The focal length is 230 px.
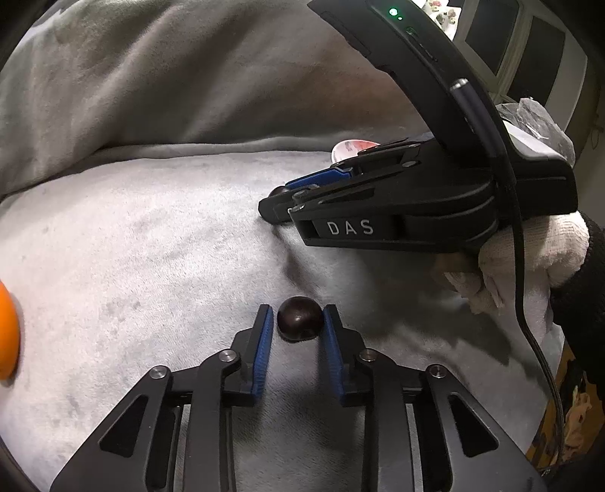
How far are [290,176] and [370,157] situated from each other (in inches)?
3.69

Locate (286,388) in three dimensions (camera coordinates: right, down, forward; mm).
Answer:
(-6, 68, 101)

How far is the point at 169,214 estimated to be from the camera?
151 millimetres

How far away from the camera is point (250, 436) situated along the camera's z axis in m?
0.081

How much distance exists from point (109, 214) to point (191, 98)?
0.442 feet

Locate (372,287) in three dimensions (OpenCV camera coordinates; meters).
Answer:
(0.051, 0.024, 0.154)

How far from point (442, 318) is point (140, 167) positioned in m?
0.295

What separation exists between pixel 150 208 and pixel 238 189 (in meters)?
0.075

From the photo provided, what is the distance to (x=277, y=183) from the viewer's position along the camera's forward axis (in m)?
0.200

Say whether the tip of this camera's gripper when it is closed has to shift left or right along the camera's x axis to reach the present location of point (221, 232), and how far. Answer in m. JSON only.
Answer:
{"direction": "left", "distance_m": 0.052}

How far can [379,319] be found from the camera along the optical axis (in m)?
0.138

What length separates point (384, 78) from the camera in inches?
8.18

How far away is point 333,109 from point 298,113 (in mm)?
44

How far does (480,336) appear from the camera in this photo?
0.462 feet

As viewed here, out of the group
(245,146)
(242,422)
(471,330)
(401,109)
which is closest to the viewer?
(242,422)

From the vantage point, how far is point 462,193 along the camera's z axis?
1.96 inches

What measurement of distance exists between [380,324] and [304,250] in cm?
7.1

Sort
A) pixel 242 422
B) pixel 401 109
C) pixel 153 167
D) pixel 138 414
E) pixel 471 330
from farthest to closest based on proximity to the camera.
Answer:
pixel 401 109 → pixel 153 167 → pixel 471 330 → pixel 242 422 → pixel 138 414

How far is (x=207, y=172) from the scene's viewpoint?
0.191m

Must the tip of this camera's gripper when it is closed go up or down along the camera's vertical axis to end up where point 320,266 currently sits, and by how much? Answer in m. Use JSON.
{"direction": "up", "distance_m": 0.025}

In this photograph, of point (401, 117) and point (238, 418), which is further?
point (401, 117)

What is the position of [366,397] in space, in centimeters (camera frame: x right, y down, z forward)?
(2.3, 4.9, 6.4)

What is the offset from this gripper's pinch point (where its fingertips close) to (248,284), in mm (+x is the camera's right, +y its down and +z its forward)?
(-29, -16, 4)

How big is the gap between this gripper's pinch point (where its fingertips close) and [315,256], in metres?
0.044

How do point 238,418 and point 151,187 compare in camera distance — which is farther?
point 151,187

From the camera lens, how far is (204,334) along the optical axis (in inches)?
4.29

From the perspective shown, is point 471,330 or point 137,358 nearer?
point 137,358
